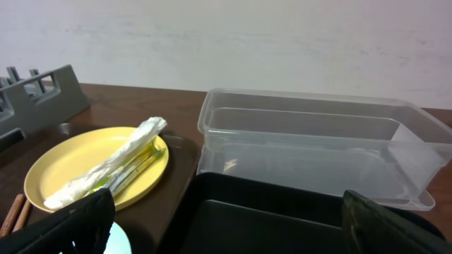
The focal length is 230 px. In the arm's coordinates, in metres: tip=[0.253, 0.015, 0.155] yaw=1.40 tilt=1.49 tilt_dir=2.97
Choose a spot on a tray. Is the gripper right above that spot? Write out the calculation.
Tray: pixel (241, 215)
Spot straight below the gripper: below the picture
Gap right in the picture ≈ 0.020 m
Gap up in the picture ≈ 0.129 m
Picture right, in the arm's axes = (cos(yaw), sin(yaw)) = (cos(1.40), sin(1.40)) = (0.170, 0.985)
Picture up, in the arm's axes = (-sin(yaw), cos(yaw)) = (-0.985, 0.170)
Move = gap right × picture right + gap up × picture up = 0.020 × (0.170, 0.985) + 0.129 × (-0.985, 0.170) = (-0.124, 0.042) m
Target = tip + move = (0.253, 0.015) + (-0.124, 0.042) = (0.129, 0.057) m
Length of the move = √((-0.124)² + 0.042²) = 0.131 m
Lined up (within 0.02 m)? 0.131 ≥ 0.02, so no
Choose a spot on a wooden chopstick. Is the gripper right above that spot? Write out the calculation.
Wooden chopstick: pixel (13, 212)
Spot straight below the gripper: below the picture
Gap right in the picture ≈ -0.251 m
Gap up in the picture ≈ 0.117 m
Picture right, in the arm's axes = (cos(yaw), sin(yaw)) = (cos(1.40), sin(1.40)) = (0.170, 0.985)
Picture up, in the arm's axes = (-sin(yaw), cos(yaw)) = (-0.985, 0.170)
Move = gap right × picture right + gap up × picture up = -0.251 × (0.170, 0.985) + 0.117 × (-0.985, 0.170) = (-0.158, -0.227) m
Target = tip + move = (0.253, 0.015) + (-0.158, -0.227) = (0.095, -0.212) m
Length of the move = √((-0.158)² + (-0.227)²) = 0.277 m
Lined up (within 0.02 m)? 0.277 ≥ 0.02, so no
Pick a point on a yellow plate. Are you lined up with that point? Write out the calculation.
Yellow plate: pixel (69, 159)
Spot straight below the gripper: below the picture
Gap right in the picture ≈ -0.244 m
Gap up in the picture ≈ 0.218 m
Picture right, in the arm's axes = (cos(yaw), sin(yaw)) = (cos(1.40), sin(1.40)) = (0.170, 0.985)
Picture up, in the arm's axes = (-sin(yaw), cos(yaw)) = (-0.985, 0.170)
Move = gap right × picture right + gap up × picture up = -0.244 × (0.170, 0.985) + 0.218 × (-0.985, 0.170) = (-0.256, -0.203) m
Target = tip + move = (0.253, 0.015) + (-0.256, -0.203) = (-0.003, -0.188) m
Length of the move = √((-0.256)² + (-0.203)²) = 0.327 m
Lined up (within 0.02 m)? 0.327 ≥ 0.02, so no
